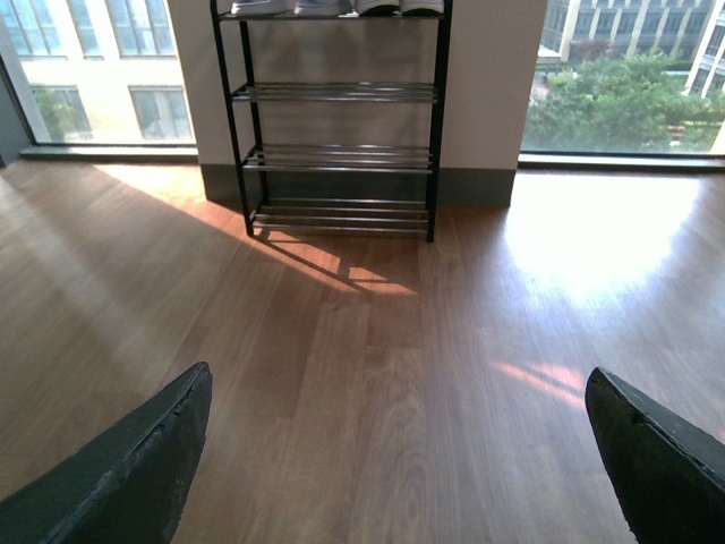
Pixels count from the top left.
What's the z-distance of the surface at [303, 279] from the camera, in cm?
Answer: 103.1 centimetres
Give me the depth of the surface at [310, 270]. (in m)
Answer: 1.065 metres
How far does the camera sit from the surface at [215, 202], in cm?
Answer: 139.6 centimetres
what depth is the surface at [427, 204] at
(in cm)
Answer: 127.7 centimetres
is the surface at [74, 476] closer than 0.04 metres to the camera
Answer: nope
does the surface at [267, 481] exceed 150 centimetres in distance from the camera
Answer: nope
